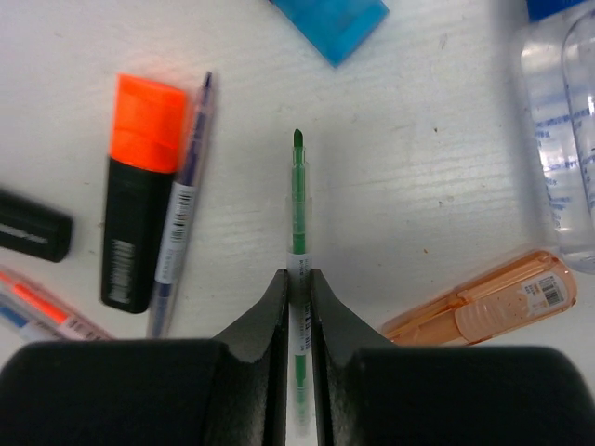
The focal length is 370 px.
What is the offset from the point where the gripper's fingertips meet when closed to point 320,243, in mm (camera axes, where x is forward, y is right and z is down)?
(13, 8, -11)

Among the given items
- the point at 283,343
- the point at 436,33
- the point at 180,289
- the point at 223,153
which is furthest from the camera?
the point at 180,289

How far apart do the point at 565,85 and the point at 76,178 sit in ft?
0.632

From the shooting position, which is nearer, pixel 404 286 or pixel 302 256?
pixel 302 256

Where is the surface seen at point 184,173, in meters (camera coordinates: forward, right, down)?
(0.151, -0.050, -0.023)

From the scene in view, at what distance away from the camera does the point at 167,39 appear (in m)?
0.141

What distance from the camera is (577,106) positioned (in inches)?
4.48

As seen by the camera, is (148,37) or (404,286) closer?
(148,37)

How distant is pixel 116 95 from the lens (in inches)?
5.44

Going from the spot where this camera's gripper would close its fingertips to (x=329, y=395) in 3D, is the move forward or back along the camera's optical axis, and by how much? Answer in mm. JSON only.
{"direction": "back", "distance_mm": 82}

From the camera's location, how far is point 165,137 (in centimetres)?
14.2

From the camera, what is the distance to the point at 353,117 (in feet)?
0.473

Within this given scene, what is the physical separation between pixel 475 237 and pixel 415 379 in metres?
0.138

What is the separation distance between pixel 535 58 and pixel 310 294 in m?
0.108

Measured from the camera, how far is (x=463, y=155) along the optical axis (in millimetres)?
145

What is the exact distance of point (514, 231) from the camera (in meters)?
0.153

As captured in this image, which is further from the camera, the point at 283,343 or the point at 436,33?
the point at 436,33

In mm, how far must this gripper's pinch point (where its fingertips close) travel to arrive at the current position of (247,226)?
33

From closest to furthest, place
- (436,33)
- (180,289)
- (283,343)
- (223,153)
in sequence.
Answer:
(283,343) → (436,33) → (223,153) → (180,289)

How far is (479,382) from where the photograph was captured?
0.104 ft

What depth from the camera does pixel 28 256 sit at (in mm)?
178

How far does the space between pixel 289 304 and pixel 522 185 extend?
4.13 inches

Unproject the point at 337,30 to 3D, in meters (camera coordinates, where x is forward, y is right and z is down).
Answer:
(0.123, 0.011, -0.067)

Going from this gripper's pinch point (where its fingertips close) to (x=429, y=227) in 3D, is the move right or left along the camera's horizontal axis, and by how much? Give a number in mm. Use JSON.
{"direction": "right", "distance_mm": 54}

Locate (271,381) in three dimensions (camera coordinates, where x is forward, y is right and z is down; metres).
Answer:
(0.075, -0.007, 0.031)

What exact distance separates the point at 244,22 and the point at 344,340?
12.1 cm
